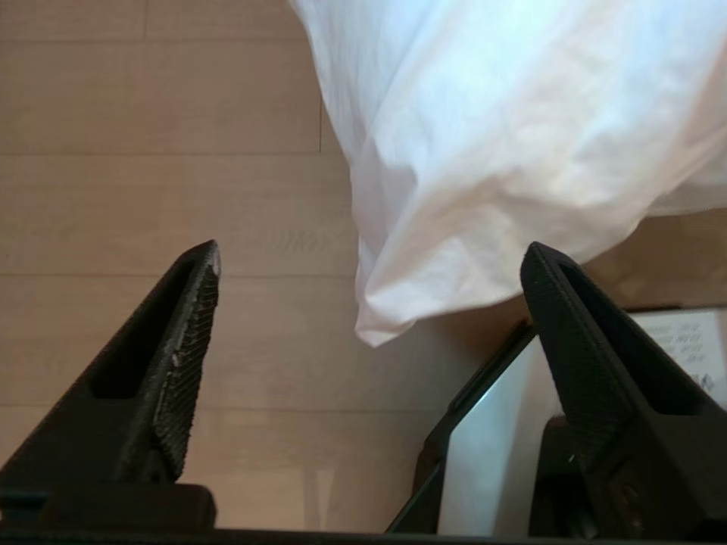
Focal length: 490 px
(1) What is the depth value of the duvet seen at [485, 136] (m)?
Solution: 0.27
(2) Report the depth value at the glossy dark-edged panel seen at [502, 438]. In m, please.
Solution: 0.49
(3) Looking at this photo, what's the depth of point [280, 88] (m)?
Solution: 0.79
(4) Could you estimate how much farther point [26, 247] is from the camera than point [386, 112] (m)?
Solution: 0.43
